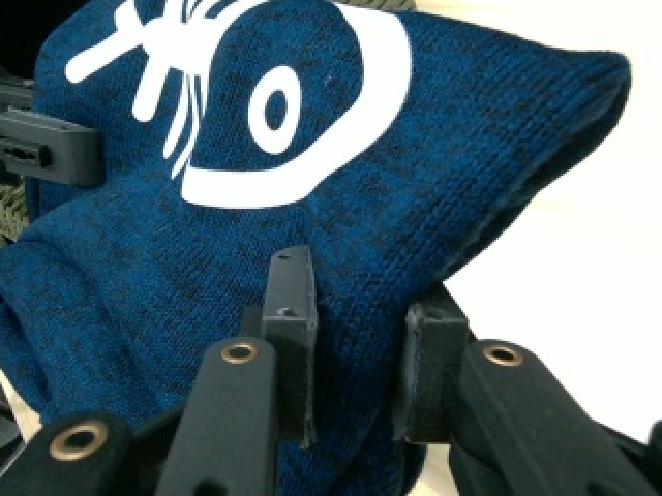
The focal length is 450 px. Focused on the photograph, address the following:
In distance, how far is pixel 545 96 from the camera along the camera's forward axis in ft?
0.25

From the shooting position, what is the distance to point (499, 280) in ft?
0.92

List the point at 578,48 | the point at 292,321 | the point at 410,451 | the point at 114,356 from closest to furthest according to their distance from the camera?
the point at 292,321 < the point at 410,451 < the point at 114,356 < the point at 578,48

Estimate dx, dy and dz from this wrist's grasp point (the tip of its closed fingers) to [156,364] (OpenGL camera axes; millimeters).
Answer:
(-52, -26, -15)

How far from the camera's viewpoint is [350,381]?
8.6 centimetres

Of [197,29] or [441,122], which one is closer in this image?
[441,122]

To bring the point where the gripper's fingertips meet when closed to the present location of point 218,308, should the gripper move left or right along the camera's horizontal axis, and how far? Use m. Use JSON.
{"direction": "left", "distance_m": 0.030}

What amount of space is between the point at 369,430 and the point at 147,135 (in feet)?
0.42

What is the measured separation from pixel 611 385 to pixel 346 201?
0.689ft

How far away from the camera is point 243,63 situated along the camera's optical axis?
119 millimetres

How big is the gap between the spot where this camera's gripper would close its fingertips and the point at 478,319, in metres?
0.19

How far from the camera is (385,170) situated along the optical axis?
88mm

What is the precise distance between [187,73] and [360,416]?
125 millimetres

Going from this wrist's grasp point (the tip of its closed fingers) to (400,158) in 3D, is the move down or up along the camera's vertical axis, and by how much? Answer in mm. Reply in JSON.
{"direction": "up", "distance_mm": 26}

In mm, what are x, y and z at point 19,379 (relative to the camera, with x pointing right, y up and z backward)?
(-118, -50, -160)

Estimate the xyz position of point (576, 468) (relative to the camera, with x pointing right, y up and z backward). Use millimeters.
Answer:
(26, -24, -50)

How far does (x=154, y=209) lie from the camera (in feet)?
0.49

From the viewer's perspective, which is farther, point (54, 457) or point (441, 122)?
point (441, 122)

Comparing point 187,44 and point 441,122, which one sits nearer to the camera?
point 441,122

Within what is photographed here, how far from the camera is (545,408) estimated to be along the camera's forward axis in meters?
0.06

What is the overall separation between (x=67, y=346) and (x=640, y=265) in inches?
11.03

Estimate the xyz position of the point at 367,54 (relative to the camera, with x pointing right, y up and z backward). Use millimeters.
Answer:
(7, 41, -96)

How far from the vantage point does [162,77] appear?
157 millimetres

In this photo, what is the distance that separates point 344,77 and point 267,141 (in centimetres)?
2.6

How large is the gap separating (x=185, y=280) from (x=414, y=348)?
0.07 m

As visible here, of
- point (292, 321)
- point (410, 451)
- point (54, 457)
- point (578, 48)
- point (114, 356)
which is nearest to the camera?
point (54, 457)

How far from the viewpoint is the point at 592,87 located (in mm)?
75
